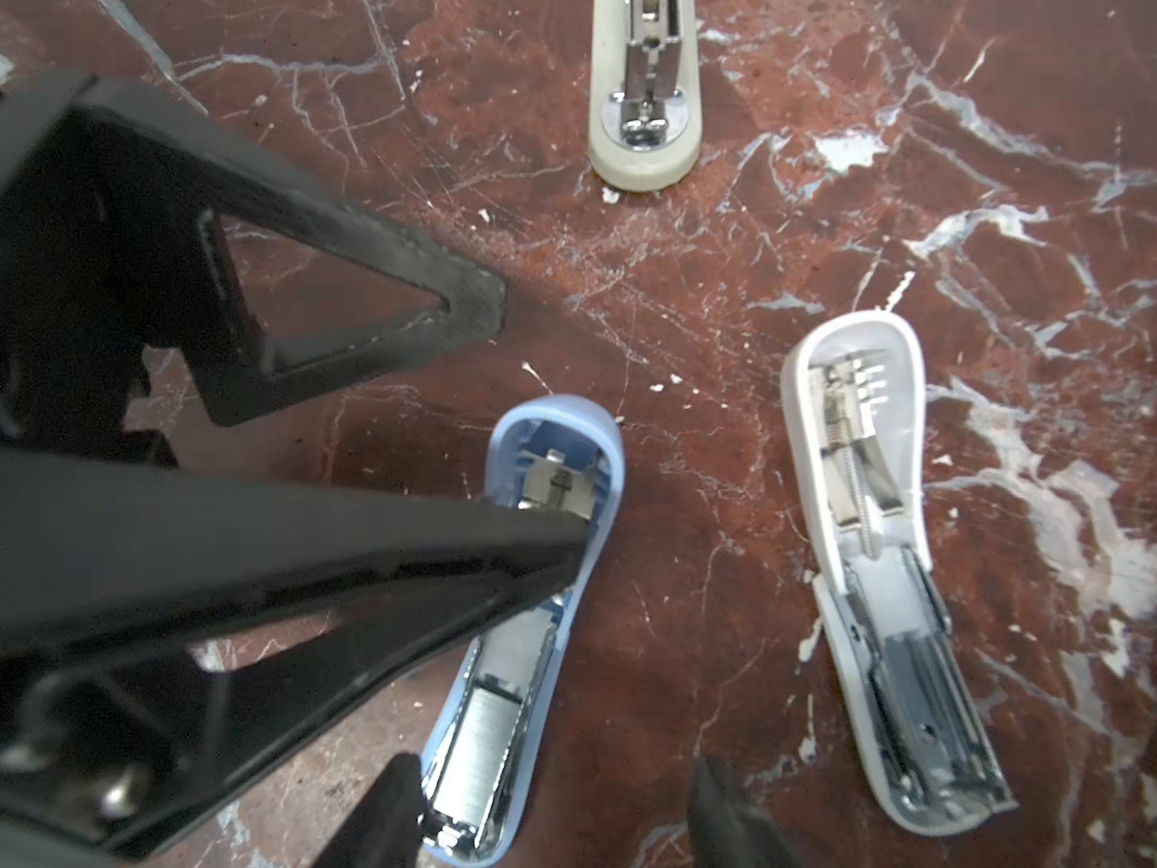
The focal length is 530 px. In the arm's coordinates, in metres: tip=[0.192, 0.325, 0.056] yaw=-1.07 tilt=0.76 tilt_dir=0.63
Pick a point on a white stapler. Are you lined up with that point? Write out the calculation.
White stapler: pixel (883, 588)
Going straight down, the gripper lands at: (565, 735)
Offset right in the image ≈ 0.077 m
Offset up in the image ≈ 0.033 m
Image right, in the arm's axes = (cos(yaw), sin(yaw)) = (cos(-1.07), sin(-1.07)) = (0.480, -0.877)
Image up, in the arm's axes = (-sin(yaw), cos(yaw)) = (0.877, 0.480)
Move = offset right · image right + offset up · image up = 0.077 · (0.480, -0.877) + 0.033 · (0.877, 0.480) = (0.066, -0.052) m
Goal = tip + move = (0.192, 0.325) + (0.066, -0.052) = (0.258, 0.273) m
Length of the move = √(0.066² + (-0.052)²) = 0.084 m
Lined up (within 0.02 m)? 0.084 ≥ 0.02, so no
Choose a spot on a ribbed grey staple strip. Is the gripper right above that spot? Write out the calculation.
Ribbed grey staple strip: pixel (489, 729)
Going straight down, the gripper lands at: (565, 735)
Offset right in the image ≈ -0.017 m
Offset up in the image ≈ 0.004 m
Image right, in the arm's axes = (cos(yaw), sin(yaw)) = (cos(-1.07), sin(-1.07)) = (0.480, -0.877)
Image up, in the arm's axes = (-sin(yaw), cos(yaw)) = (0.877, 0.480)
Move = offset right · image right + offset up · image up = -0.017 · (0.480, -0.877) + 0.004 · (0.877, 0.480) = (-0.005, 0.017) m
Goal = tip + move = (0.192, 0.325) + (-0.005, 0.017) = (0.187, 0.342) m
Length of the move = √((-0.005)² + 0.017²) = 0.018 m
Lined up (within 0.02 m)? 0.018 < 0.02, so yes
